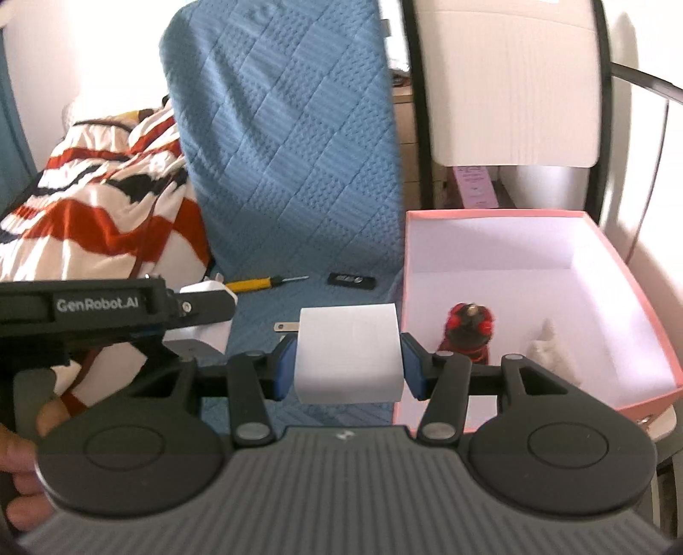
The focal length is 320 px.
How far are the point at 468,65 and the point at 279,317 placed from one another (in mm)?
451

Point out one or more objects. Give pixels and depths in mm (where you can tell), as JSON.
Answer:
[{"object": "yellow screwdriver", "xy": [260, 283], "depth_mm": 530}, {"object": "pink box", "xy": [640, 299]}, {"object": "blue quilted cushion", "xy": [290, 127], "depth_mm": 399}]

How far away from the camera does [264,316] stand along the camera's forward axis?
490 mm

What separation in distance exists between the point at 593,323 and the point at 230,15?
2.287ft

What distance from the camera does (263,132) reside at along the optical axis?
410mm

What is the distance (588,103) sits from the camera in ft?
0.959

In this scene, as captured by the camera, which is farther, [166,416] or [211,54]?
[211,54]

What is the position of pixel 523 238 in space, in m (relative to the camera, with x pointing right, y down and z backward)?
(0.266, -0.042, -0.421)

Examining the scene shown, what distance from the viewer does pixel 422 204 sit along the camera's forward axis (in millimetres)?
441

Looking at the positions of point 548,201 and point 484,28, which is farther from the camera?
point 548,201

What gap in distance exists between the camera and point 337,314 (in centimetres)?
13.2

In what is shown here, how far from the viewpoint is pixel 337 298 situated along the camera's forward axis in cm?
50.0

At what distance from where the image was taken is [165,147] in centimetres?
62.5

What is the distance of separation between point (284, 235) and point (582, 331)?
0.497m

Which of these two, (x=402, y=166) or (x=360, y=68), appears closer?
(x=360, y=68)

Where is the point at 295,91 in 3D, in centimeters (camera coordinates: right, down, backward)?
(-6.9, -23.5, -37.3)

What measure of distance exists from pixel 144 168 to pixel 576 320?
876mm

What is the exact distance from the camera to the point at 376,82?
343 millimetres
